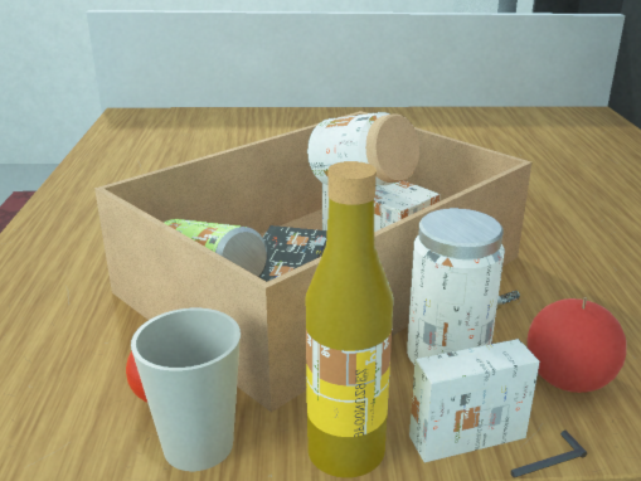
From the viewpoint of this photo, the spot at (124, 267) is 0.687 m away.
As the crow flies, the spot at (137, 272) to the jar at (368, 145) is 0.258 m.
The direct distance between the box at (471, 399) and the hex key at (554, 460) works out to 0.082 m.
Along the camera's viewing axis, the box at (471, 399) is 0.496 m out.
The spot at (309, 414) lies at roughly 0.499 m from the camera.
